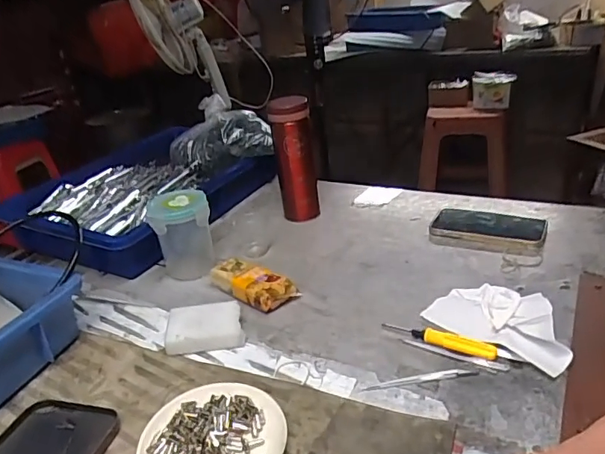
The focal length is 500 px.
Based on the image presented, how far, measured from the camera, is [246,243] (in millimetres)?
723

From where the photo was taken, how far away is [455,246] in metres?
0.66

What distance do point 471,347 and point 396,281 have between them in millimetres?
151

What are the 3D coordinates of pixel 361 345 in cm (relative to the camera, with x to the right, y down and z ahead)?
(6.1, 12.2, 51.6)

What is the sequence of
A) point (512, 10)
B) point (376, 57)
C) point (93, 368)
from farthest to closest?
point (376, 57) → point (512, 10) → point (93, 368)

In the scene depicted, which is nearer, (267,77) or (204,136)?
(204,136)

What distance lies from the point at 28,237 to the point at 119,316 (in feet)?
0.75

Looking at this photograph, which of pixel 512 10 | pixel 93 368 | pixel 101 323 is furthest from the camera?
pixel 512 10

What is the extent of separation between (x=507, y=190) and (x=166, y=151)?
4.741 feet

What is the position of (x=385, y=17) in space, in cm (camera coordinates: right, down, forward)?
(33.2, -83.6, 199.3)

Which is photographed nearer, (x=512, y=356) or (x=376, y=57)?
(x=512, y=356)

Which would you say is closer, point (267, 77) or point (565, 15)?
point (565, 15)

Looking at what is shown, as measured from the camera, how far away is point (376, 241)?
0.70m

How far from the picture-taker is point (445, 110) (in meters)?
1.71

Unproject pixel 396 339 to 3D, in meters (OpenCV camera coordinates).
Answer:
(0.097, 0.116, 0.518)

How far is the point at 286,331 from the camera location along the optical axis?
55.3cm

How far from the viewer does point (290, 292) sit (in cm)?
59.2

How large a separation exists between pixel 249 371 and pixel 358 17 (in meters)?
1.70

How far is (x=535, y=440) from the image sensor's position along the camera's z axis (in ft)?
1.29

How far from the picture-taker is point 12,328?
47.7cm

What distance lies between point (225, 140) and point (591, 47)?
132.3 cm

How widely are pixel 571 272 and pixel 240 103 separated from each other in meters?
1.69

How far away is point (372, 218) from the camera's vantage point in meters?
0.77
